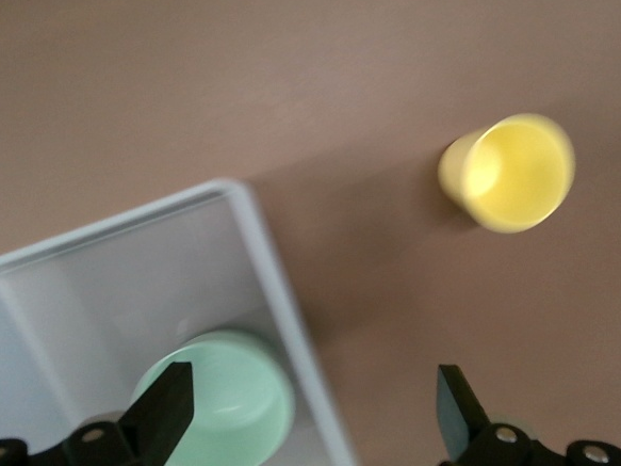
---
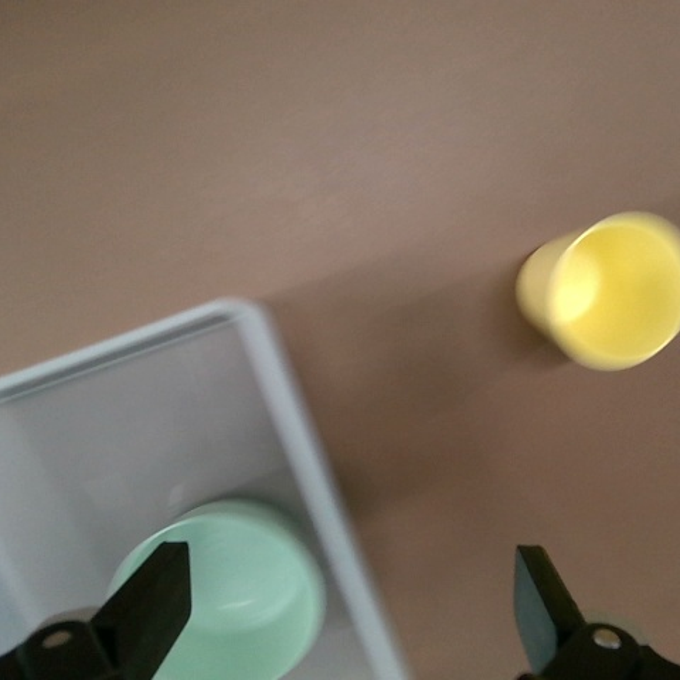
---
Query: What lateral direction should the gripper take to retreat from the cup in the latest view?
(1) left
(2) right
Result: (1) left
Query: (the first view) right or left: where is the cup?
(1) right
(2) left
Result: (1) right
